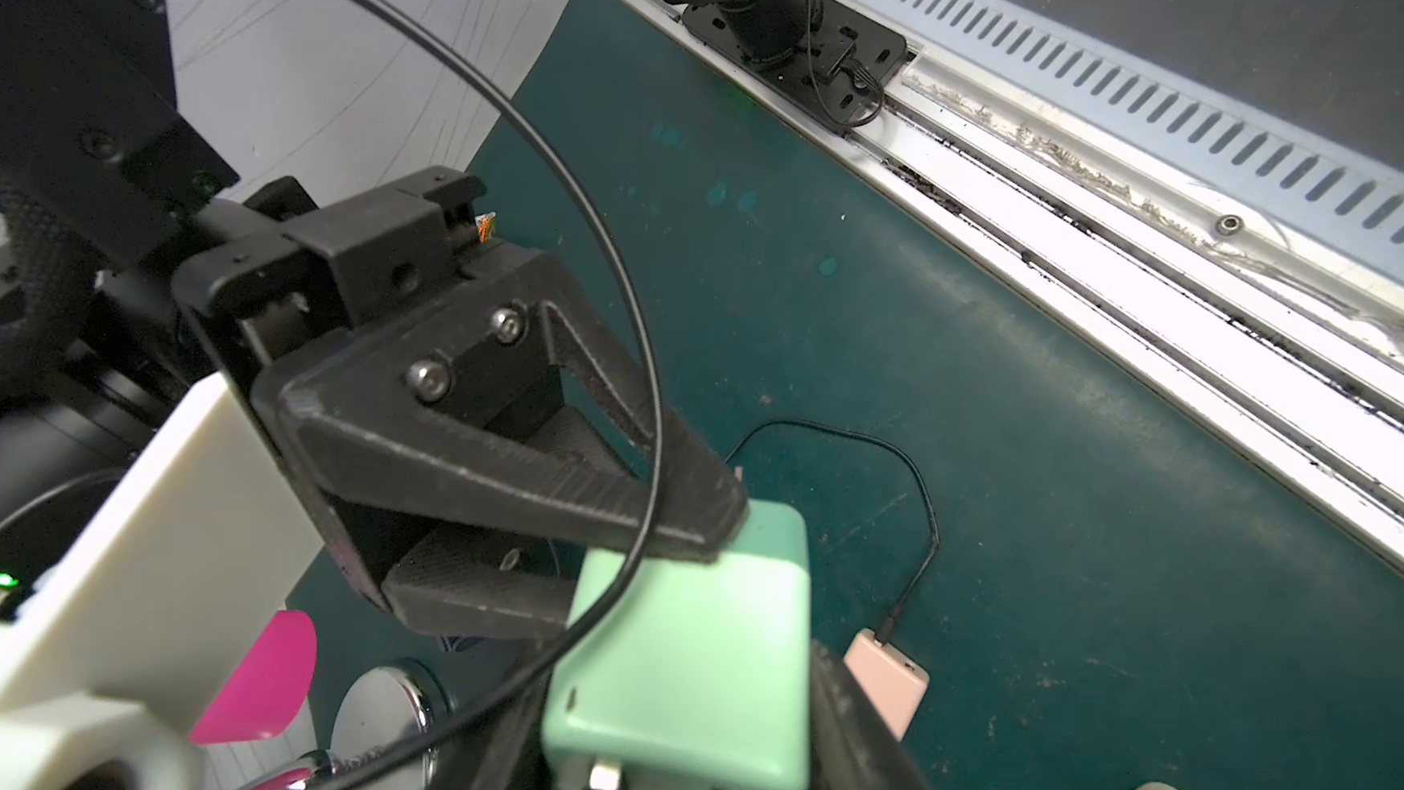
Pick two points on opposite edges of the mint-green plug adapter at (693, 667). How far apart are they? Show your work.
Real size ≈ 3.7 cm
Edge pixels: (557, 666), (808, 668)
Apparent size = √((808 - 557)² + (668 - 666)²) = 251 px
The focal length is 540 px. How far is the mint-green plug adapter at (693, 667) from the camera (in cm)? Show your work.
Distance from the camera = focal length × real size / apparent size = 540 × 3.7 / 251 = 8.0 cm
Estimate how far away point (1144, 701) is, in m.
0.255
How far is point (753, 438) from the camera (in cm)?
37.4
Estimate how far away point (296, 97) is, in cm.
49.7
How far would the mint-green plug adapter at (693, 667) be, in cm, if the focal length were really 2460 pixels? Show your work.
Distance from the camera = focal length × real size / apparent size = 2460 × 3.7 / 251 = 36.3 cm
